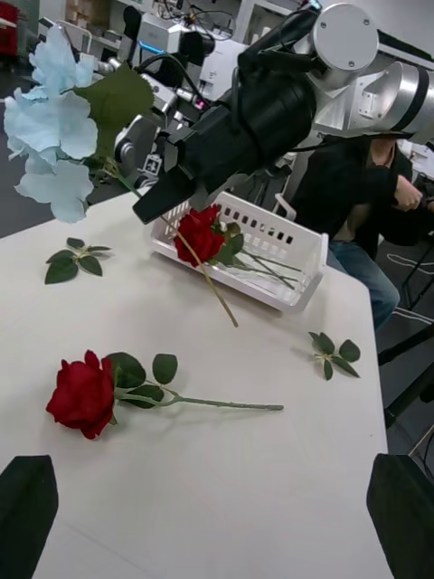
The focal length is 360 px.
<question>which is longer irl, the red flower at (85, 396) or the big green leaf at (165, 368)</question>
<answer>the red flower</answer>
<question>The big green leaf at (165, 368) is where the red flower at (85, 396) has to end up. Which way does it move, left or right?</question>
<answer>right</answer>
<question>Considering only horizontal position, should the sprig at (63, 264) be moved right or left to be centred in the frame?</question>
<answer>right</answer>
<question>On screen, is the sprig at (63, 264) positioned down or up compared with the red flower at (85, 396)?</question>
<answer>up</answer>
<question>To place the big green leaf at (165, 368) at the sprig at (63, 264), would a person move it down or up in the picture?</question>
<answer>up</answer>
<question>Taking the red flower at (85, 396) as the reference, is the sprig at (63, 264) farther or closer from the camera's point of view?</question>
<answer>farther</answer>
